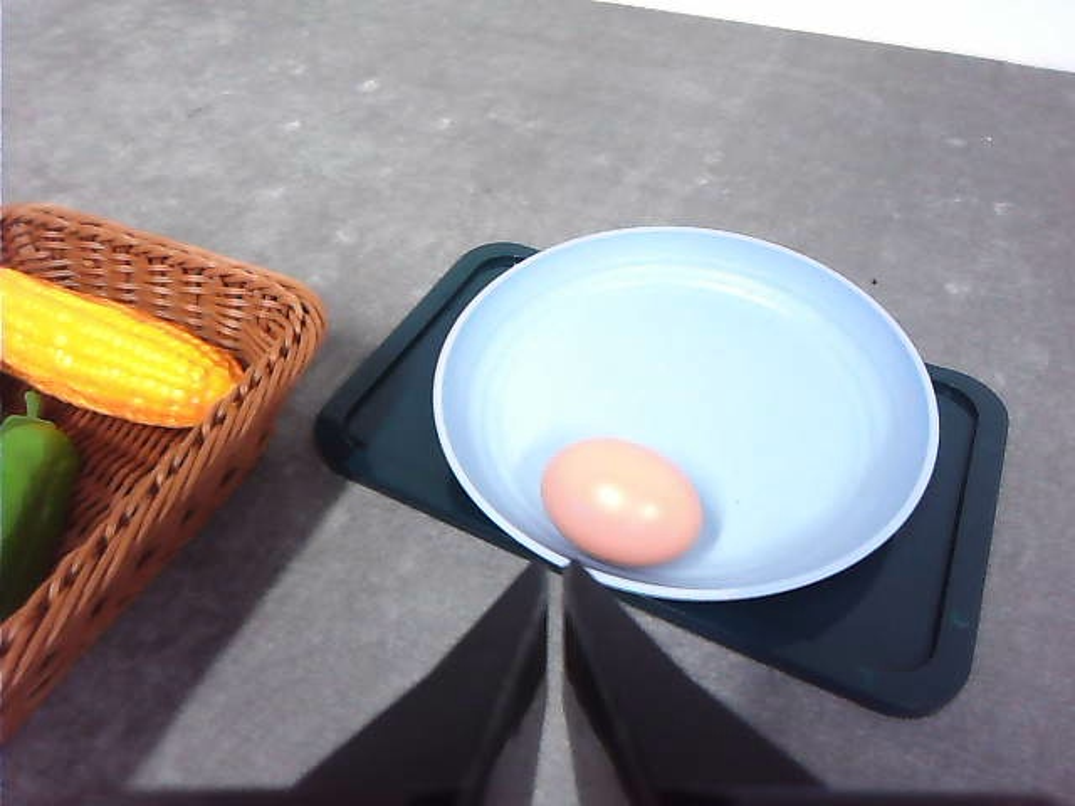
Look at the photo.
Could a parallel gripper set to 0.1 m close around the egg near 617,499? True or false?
true
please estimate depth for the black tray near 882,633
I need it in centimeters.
26.2 cm
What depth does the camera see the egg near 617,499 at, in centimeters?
25.5 cm
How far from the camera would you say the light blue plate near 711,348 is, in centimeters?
34.7 cm
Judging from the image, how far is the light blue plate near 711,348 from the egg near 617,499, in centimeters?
11.9 cm
